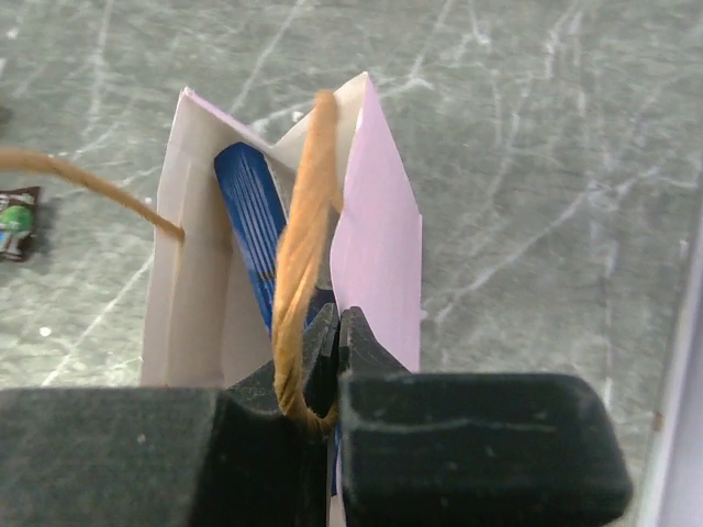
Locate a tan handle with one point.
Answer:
(301, 247)

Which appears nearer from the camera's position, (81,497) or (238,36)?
(81,497)

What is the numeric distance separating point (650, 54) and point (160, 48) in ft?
1.388

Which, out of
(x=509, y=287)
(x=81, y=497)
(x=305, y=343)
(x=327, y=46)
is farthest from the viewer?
(x=327, y=46)

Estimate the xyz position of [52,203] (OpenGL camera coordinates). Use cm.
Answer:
(-25.4, 4.7, -35.3)

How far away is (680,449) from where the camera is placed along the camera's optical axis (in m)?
0.337

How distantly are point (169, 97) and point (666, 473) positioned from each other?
503mm

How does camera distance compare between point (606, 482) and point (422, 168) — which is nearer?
point (606, 482)

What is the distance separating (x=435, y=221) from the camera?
352 millimetres

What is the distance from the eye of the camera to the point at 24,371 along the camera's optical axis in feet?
1.106

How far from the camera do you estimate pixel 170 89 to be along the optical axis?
14.35 inches

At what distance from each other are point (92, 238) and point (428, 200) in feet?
0.906

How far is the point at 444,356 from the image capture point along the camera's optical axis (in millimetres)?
339

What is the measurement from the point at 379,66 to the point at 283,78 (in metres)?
0.082

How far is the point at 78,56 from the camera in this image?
36.8 centimetres

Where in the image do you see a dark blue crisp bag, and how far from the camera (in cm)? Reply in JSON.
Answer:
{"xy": [250, 203], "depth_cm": 18.0}

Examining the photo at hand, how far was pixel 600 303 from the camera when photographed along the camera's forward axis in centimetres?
34.4

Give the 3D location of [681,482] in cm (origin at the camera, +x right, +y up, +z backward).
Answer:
(25.0, -17.3, -33.3)

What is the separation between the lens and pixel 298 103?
363 millimetres
